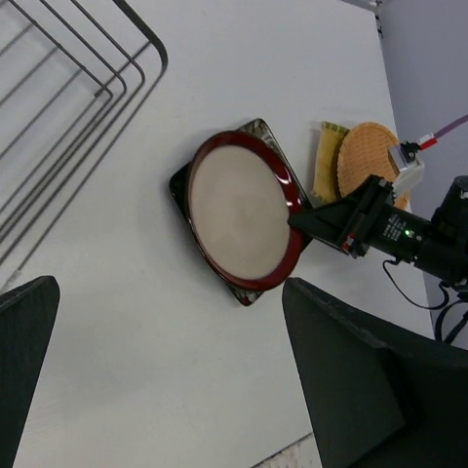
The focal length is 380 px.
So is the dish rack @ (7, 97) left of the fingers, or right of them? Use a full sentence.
From the hand's current position, the dish rack is to the left.
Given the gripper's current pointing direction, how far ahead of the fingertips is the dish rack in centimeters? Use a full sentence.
To be level with the dish rack, the gripper must still advance 25.9 centimeters.
